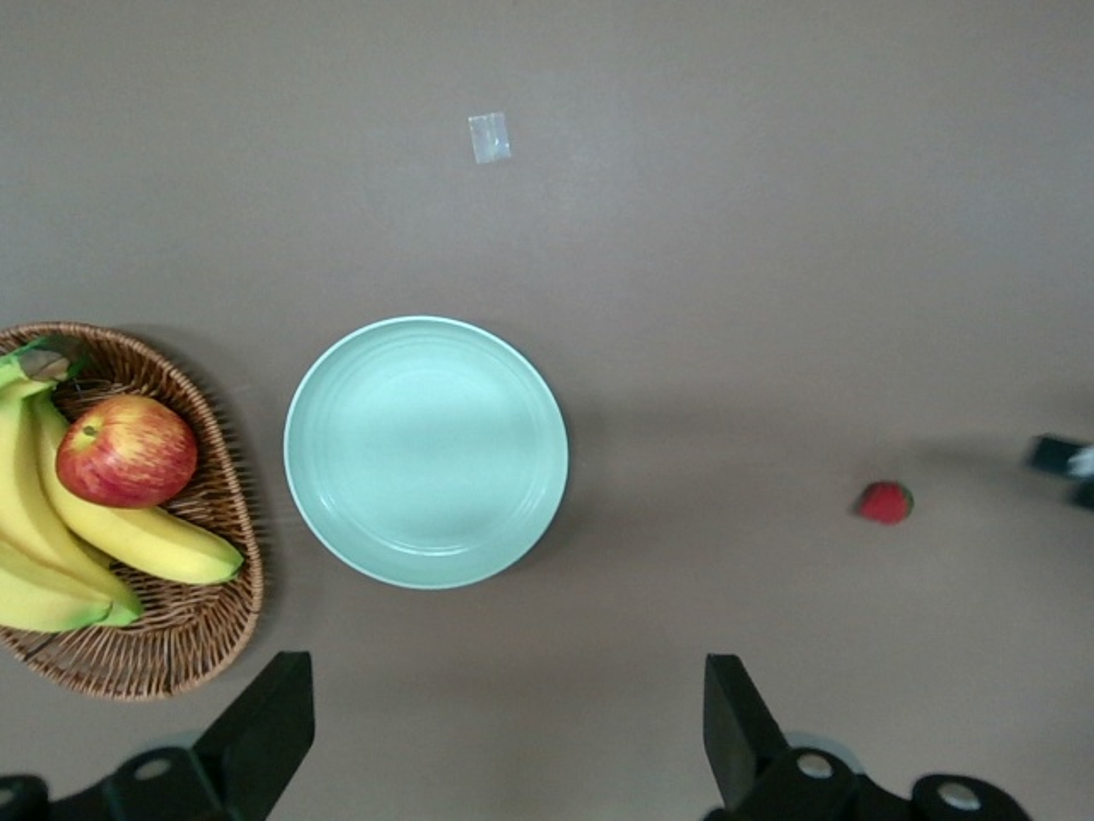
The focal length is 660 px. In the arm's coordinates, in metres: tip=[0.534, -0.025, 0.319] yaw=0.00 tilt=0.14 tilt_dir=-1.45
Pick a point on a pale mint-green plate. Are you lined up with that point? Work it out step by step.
Pale mint-green plate: pixel (428, 454)
Where the gripper would land: (529, 404)
Error right in the image ≈ -0.075 m
Error up in the image ≈ -0.037 m
Image right, in the arm's axes = (cos(yaw), sin(yaw)) = (cos(0.00), sin(0.00)) = (1.000, 0.000)
Image up, in the arm's axes = (-sin(yaw), cos(yaw)) = (0.000, 1.000)
Move = error right × image right + error up × image up = -0.075 × (1.000, 0.000) + (-0.037) × (0.000, 1.000) = (-0.075, -0.037) m
Goal = tip + move = (0.534, -0.025) + (-0.075, -0.037) = (0.459, -0.062) m
Length of the move = √((-0.075)² + (-0.037)²) = 0.084 m
Lined up (within 0.02 m)? 0.084 ≥ 0.02, so no
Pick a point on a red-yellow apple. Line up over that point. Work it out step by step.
Red-yellow apple: pixel (127, 454)
Where the gripper would land: (529, 404)
Error right in the image ≈ -0.249 m
Error up in the image ≈ -0.012 m
Image right, in the arm's axes = (cos(yaw), sin(yaw)) = (cos(0.00), sin(0.00)) = (1.000, 0.000)
Image up, in the arm's axes = (-sin(yaw), cos(yaw)) = (0.000, 1.000)
Move = error right × image right + error up × image up = -0.249 × (1.000, 0.000) + (-0.012) × (0.000, 1.000) = (-0.249, -0.012) m
Goal = tip + move = (0.534, -0.025) + (-0.249, -0.012) = (0.285, -0.037) m
Length of the move = √((-0.249)² + (-0.012)²) = 0.249 m
Already lined up (within 0.02 m)? 0.249 ≥ 0.02, so no
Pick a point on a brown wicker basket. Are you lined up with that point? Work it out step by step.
Brown wicker basket: pixel (192, 631)
Where the gripper would land: (529, 404)
Error right in the image ≈ -0.261 m
Error up in the image ≈ -0.169 m
Image right, in the arm's axes = (cos(yaw), sin(yaw)) = (cos(0.00), sin(0.00)) = (1.000, 0.000)
Image up, in the arm's axes = (-sin(yaw), cos(yaw)) = (0.000, 1.000)
Move = error right × image right + error up × image up = -0.261 × (1.000, 0.000) + (-0.169) × (0.000, 1.000) = (-0.261, -0.169) m
Goal = tip + move = (0.534, -0.025) + (-0.261, -0.169) = (0.273, -0.194) m
Length of the move = √((-0.261)² + (-0.169)²) = 0.311 m
Lined up (within 0.02 m)? 0.311 ≥ 0.02, so no
